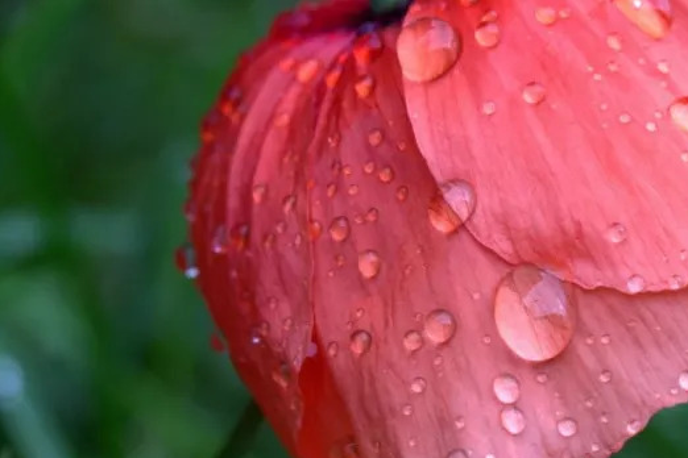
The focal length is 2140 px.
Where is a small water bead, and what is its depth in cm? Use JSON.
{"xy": [534, 313], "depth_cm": 13.6}
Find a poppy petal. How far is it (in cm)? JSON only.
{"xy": [465, 334], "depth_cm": 13.7}
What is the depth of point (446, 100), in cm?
14.1
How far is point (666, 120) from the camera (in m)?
0.140
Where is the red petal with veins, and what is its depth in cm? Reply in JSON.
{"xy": [645, 98], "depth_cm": 14.1}
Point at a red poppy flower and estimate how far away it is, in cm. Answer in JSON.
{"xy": [530, 196], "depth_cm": 13.8}
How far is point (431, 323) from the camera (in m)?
0.137
